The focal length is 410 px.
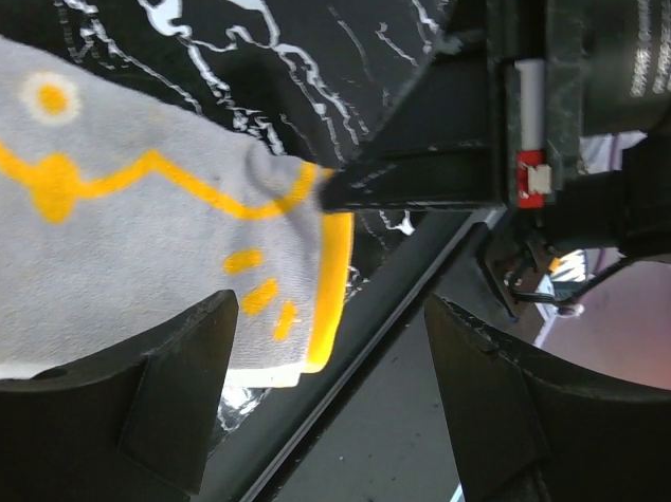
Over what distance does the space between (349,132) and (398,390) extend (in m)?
0.169

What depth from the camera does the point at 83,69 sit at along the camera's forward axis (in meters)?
0.178

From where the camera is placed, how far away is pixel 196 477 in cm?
11.0

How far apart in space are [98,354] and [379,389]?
199mm

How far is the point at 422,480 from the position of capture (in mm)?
271

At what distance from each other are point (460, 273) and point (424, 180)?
0.529ft

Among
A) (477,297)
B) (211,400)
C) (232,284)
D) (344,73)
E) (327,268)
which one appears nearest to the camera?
(211,400)

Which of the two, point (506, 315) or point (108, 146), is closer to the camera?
point (108, 146)

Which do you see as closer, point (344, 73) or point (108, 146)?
point (108, 146)

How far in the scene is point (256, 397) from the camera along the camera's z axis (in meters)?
0.213

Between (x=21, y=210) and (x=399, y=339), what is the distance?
0.212 m

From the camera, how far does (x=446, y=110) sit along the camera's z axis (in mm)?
157

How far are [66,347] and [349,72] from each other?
217 mm

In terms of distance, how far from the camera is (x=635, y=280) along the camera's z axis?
1.631ft

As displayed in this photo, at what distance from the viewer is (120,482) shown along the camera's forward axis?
73 millimetres

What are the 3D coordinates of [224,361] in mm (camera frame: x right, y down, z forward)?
(-37, 37, 136)

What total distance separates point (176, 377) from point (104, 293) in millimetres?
97

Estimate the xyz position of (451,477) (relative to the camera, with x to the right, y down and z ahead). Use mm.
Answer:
(81, 159, 286)

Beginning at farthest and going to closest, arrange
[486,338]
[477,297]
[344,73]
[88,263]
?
[477,297]
[344,73]
[88,263]
[486,338]

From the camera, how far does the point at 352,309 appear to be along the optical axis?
260 millimetres

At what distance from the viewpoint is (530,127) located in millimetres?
139

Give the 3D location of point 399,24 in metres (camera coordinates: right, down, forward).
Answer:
(0.045, -0.161, 0.293)

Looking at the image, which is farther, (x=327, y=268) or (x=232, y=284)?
(x=327, y=268)
